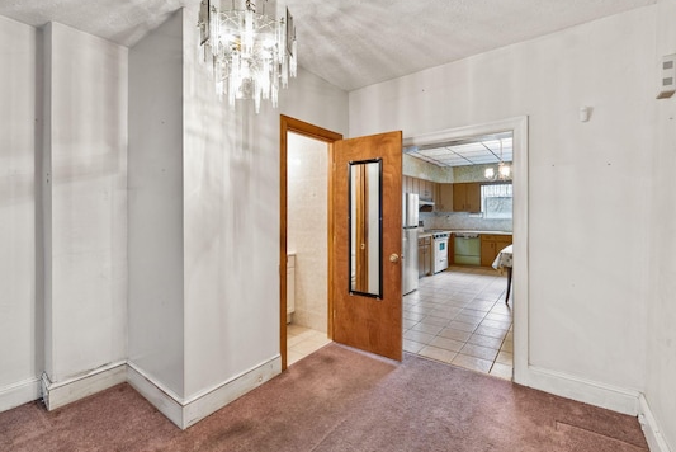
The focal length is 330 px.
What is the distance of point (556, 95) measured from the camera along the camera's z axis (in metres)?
2.51

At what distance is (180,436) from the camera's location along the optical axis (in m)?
2.01

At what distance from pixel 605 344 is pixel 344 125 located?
288 cm

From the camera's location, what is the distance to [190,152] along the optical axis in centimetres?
208

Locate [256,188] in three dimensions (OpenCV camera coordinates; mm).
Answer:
(-658, -305, 2565)

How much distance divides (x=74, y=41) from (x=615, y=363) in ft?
14.7

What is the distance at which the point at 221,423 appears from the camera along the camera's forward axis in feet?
7.02

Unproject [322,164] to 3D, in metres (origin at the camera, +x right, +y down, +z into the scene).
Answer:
(-0.19, -0.71, 3.69)

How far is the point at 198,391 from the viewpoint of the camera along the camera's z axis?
218 centimetres

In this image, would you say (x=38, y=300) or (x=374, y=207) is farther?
(x=374, y=207)

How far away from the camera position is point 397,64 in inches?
116

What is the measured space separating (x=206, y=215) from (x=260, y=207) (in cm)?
51

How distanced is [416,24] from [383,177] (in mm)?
1265

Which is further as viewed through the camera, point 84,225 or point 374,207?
point 374,207

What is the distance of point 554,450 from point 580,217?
1514 millimetres

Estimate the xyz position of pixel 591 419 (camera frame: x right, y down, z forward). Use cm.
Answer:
(165, 126, 228)

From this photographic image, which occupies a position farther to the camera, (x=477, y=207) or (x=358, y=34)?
(x=477, y=207)

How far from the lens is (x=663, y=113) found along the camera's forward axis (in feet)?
6.89

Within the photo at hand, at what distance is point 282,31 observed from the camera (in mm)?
1502

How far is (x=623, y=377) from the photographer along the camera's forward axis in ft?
7.81

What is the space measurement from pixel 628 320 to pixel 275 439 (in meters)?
2.45

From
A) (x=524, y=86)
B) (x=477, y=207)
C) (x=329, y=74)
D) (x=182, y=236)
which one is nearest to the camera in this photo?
(x=182, y=236)

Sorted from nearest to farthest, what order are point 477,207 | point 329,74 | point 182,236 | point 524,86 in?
1. point 182,236
2. point 524,86
3. point 329,74
4. point 477,207
